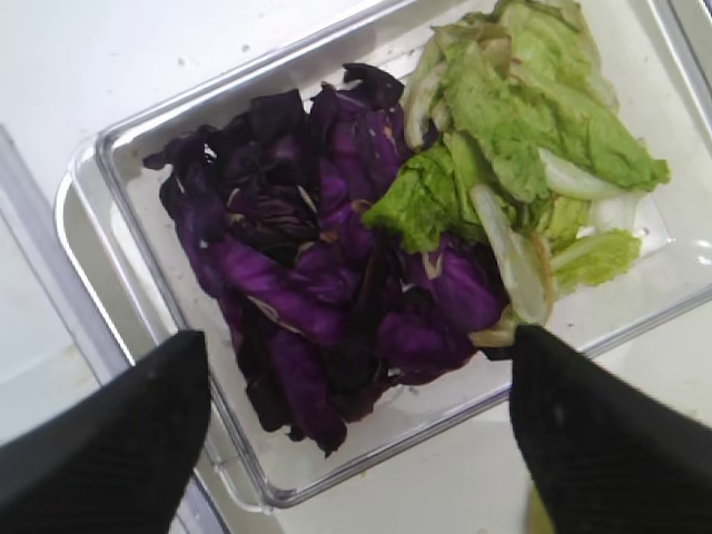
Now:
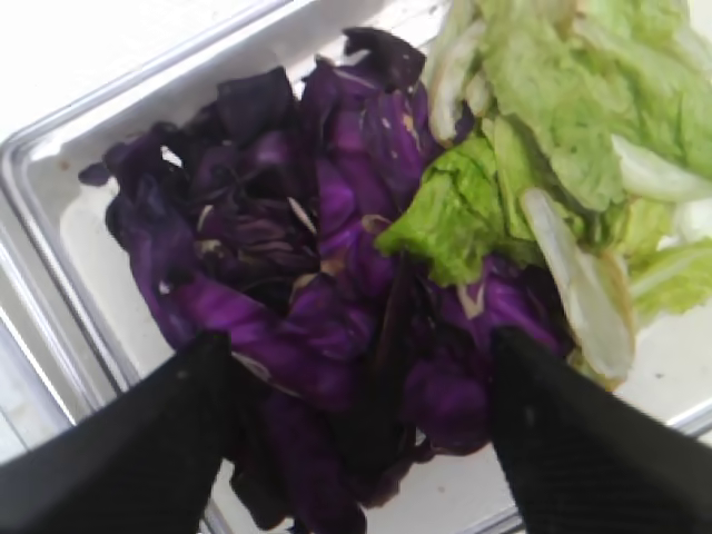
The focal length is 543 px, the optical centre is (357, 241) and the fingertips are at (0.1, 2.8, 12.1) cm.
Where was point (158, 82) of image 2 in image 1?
[208, 95]
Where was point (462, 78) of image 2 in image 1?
[429, 102]
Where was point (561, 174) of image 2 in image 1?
[499, 174]
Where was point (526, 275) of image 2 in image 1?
[474, 250]
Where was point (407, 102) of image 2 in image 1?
[388, 118]
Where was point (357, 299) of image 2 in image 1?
[346, 261]
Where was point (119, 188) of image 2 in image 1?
[172, 172]
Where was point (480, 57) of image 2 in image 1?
[442, 88]
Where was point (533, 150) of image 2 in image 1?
[479, 156]
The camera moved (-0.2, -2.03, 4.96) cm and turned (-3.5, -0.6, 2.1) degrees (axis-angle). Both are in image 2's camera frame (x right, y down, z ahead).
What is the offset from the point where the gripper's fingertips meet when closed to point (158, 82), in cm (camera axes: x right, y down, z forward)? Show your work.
Match in image 1: (208, 95)
Lens distortion: small
With the camera's turn undone = (208, 95) rotated by (3.5, 0.6, -2.1) degrees = (206, 65)
Parallax in x = 206 - 158 = 48 px
Pixels from centre = 206 - 357 = -151 px
Depth = (focal length × move right - pixels from centre × move ahead) / parallax = (543 × (-0.2) - (-151) × 4.96) / 48 = (-108.6 - (-748.96)) / 48 = 640.36 / 48 = 13.3 cm
Right of the camera = (x - centre x) × depth / focal length = (158 - 357) × 13.3 / 543 = -4.9 cm
Down from the camera = (y - centre y) × depth / focal length = (82 - 241) × 13.3 / 543 = -3.9 cm
Offset = (right, down, depth) - fingertips = (-4.9, -3.9, 13.3) - (0.1, 2.8, 12.1) = (-5.0, -6.7, 1.2) cm
Between the fingers? no
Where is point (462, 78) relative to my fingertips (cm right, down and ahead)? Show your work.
Match in image 1: (429, 102)
Lens distortion: small
With the camera's turn undone = (429, 102) rotated by (3.5, 0.6, -2.1) degrees = (430, 63)
Parallax in x = 430 - 462 = -32 px
Pixels from centre = 430 - 357 = 73 px
Depth = (focal length × move right - pixels from centre × move ahead) / parallax = (543 × (-0.2) - 73 × 4.96) / (-32) = (-108.6 - 362.08) / (-32) = -470.68 / (-32) = 14.7 cm
Right of the camera = (x - centre x) × depth / focal length = (462 - 357) × 14.7 / 543 = 2.8 cm
Down from the camera = (y - centre y) × depth / focal length = (78 - 241) × 14.7 / 543 = -4.4 cm
Offset = (right, down, depth) - fingertips = (2.8, -4.4, 14.7) - (0.1, 2.8, 12.1) = (2.7, -7.2, 2.6) cm
Between the fingers? no
